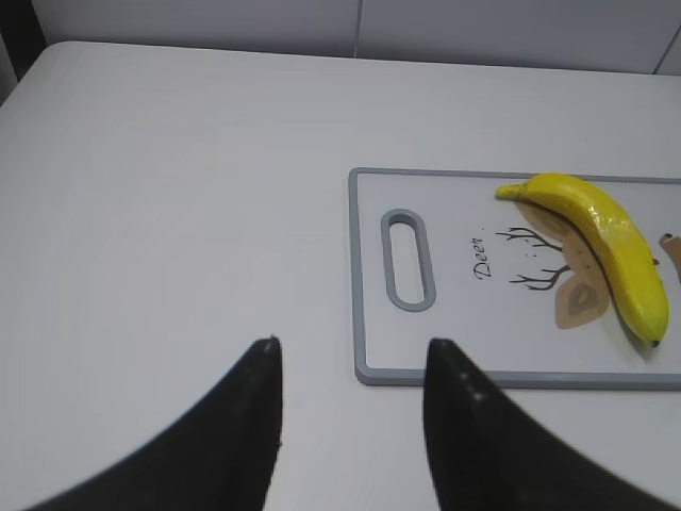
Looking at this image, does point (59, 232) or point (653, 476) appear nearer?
point (653, 476)

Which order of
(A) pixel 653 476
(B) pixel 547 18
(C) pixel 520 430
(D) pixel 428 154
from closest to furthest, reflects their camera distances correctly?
(C) pixel 520 430 → (A) pixel 653 476 → (D) pixel 428 154 → (B) pixel 547 18

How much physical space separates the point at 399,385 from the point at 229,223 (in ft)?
0.70

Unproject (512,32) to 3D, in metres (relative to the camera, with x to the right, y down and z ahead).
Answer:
(0.215, -0.264, 0.670)

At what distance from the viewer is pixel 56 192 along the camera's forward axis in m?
0.49

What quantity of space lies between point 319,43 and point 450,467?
66.6cm

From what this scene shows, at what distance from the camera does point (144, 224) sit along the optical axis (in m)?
0.47

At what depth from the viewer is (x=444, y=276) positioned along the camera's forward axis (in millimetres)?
442

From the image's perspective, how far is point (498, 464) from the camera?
0.07 metres

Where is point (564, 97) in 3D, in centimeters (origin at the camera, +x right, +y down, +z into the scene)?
(26.8, -17.3, 63.8)

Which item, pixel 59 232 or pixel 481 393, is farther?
pixel 59 232

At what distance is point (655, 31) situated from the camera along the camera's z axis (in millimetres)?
663

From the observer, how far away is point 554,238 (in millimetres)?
475

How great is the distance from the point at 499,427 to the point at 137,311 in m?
0.38

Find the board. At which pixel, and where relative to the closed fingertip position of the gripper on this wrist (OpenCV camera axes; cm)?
(399, 343), offset (4.1, 4.6, 27.7)

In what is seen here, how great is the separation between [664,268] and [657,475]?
18.7 centimetres

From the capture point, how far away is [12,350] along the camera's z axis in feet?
1.25

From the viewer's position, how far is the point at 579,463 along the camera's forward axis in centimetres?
7.1
